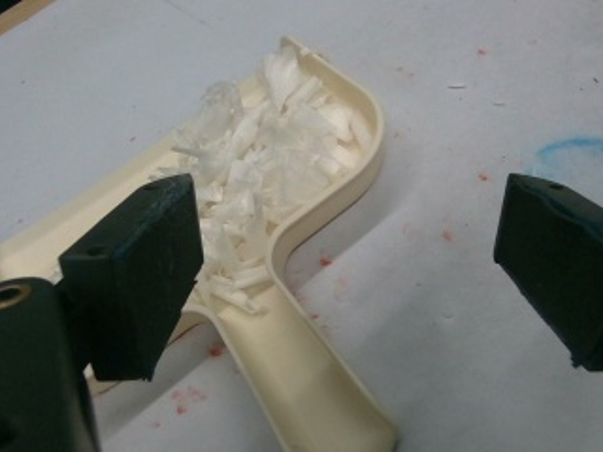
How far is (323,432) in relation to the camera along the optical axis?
0.416ft

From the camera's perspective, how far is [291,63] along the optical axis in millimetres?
193

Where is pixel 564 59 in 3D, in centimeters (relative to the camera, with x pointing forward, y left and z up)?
(17.2, -11.6, 7.4)

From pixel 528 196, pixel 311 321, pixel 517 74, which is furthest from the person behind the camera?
pixel 517 74

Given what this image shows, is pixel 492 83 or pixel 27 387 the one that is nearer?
pixel 27 387

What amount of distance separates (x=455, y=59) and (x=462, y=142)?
0.05 meters

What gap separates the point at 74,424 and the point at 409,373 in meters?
0.10

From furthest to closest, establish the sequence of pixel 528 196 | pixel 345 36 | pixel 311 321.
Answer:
pixel 345 36, pixel 311 321, pixel 528 196

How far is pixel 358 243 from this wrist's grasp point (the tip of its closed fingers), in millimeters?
51

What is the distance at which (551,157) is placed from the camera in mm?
151

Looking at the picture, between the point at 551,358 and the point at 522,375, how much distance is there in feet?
0.03

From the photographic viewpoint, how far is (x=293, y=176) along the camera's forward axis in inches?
6.03

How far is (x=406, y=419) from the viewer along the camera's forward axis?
0.399ft

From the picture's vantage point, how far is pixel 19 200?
0.23 metres

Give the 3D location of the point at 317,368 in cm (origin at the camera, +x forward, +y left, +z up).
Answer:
(13.7, -0.6, -4.8)

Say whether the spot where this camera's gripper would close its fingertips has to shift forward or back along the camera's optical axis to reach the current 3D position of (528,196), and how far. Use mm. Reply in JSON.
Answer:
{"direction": "back", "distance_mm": 21}

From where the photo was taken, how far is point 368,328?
0.14 meters

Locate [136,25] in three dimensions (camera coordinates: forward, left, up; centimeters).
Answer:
(29.0, 11.4, 13.9)

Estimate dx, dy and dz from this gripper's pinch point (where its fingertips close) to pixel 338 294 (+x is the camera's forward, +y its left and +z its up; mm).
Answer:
(41, -2, -30)

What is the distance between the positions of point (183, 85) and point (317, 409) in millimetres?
191

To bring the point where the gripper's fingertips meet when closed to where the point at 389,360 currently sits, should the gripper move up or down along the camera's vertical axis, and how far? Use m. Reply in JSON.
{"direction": "down", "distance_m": 0.049}

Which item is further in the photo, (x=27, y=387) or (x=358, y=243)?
(x=358, y=243)

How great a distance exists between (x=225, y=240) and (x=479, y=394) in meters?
0.10

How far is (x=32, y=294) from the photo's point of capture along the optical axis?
72mm

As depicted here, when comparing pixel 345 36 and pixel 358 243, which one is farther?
pixel 345 36

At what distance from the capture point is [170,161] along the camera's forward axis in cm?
21.0
